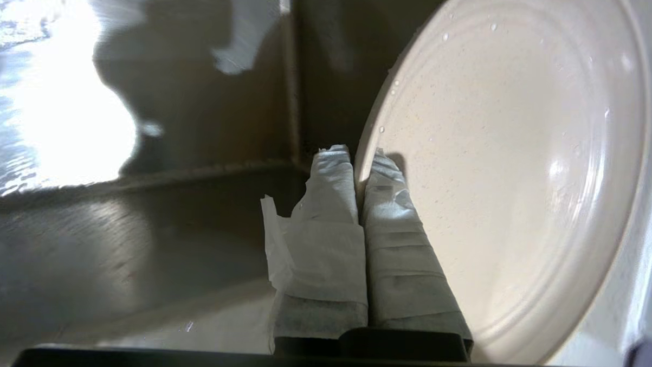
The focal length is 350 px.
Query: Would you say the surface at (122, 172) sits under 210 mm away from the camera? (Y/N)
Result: N.
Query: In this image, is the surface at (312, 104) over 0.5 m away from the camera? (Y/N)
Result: N.
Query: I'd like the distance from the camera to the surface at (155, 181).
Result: Approximately 32.0 cm.
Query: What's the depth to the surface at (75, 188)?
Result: Approximately 29.5 cm.
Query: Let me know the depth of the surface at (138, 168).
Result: Approximately 31.8 cm.
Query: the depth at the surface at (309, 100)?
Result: Approximately 35.9 cm.
